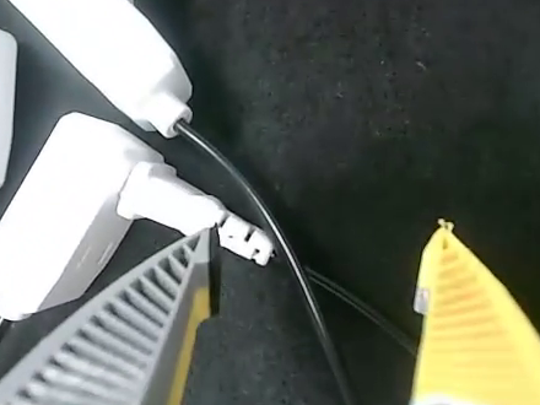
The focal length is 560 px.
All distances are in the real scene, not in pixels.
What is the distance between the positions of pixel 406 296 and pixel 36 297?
0.09 m

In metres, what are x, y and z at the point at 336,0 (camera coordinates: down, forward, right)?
(-0.053, 0.145, 0.018)

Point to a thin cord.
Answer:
[281,252]

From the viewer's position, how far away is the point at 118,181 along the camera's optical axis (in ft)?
0.43

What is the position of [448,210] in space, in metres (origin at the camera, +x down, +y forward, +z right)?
(0.002, 0.136, 0.042)

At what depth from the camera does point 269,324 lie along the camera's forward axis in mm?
144

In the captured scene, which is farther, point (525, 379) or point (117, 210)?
point (117, 210)

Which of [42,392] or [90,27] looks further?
[90,27]

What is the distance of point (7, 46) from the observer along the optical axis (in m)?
0.16

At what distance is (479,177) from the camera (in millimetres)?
135

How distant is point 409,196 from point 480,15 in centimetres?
4.8

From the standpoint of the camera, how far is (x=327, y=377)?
140 millimetres

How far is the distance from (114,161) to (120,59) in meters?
0.03

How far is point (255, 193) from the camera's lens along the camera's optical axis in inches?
5.49

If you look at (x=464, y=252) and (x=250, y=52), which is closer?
(x=464, y=252)

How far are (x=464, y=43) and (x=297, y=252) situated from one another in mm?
66

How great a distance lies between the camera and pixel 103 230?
138 mm

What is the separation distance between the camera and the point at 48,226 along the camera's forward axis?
0.434ft
